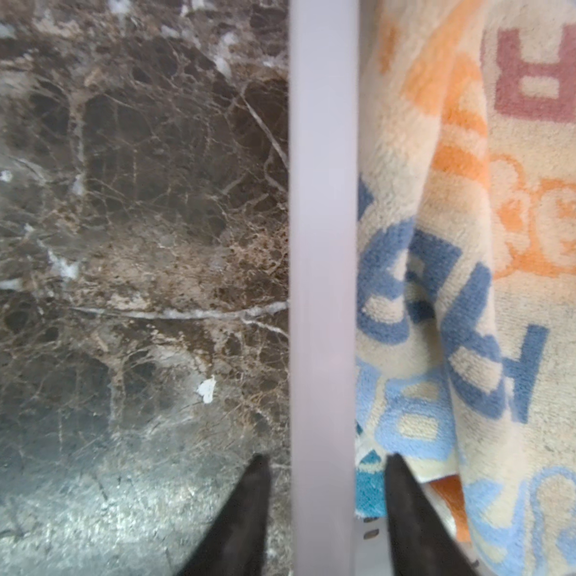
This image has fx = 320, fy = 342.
### How far is the fingertip position from the cream towel at pixel 567,308?
0.114 metres

